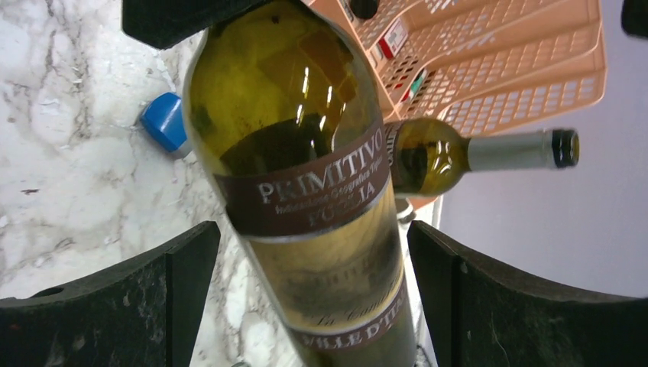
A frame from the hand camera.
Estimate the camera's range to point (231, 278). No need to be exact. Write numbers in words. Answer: thirty-six centimetres
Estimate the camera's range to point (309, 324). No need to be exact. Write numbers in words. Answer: fourteen centimetres
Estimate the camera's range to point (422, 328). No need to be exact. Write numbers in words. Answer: sixty-four centimetres
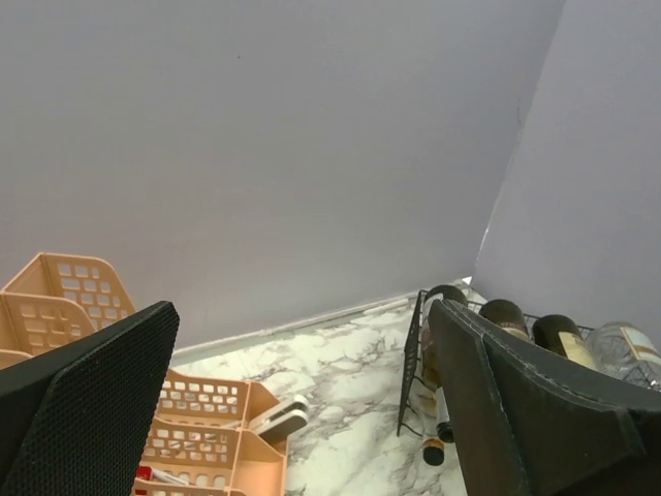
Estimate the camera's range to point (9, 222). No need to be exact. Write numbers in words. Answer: fifty-six centimetres
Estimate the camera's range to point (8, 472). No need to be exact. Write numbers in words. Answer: seven centimetres
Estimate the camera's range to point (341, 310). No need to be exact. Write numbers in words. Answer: ninety-five centimetres
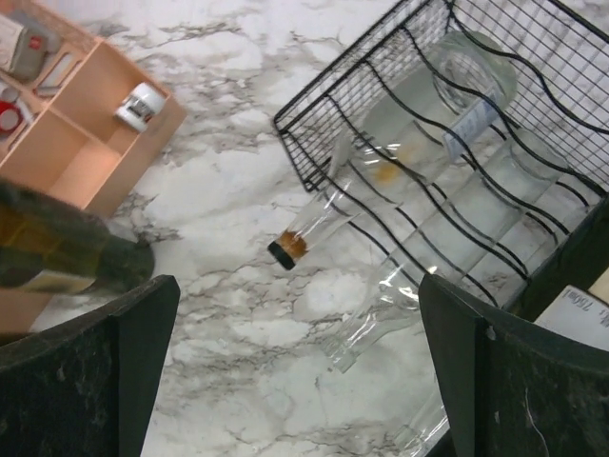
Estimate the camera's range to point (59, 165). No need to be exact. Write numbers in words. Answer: forty-three centimetres
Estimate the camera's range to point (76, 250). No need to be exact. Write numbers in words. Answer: thirty-one centimetres
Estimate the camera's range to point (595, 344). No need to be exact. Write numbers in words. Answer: twenty centimetres
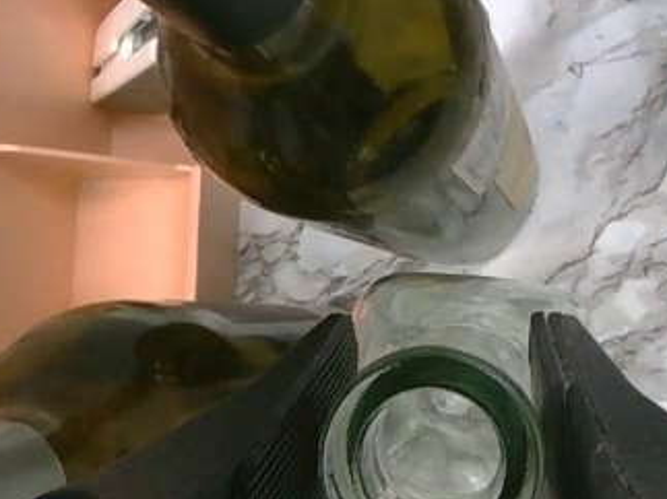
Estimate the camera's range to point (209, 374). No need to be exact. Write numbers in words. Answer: twenty centimetres
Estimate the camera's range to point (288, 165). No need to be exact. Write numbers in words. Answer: nineteen centimetres
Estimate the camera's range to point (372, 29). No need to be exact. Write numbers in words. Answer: seventeen centimetres
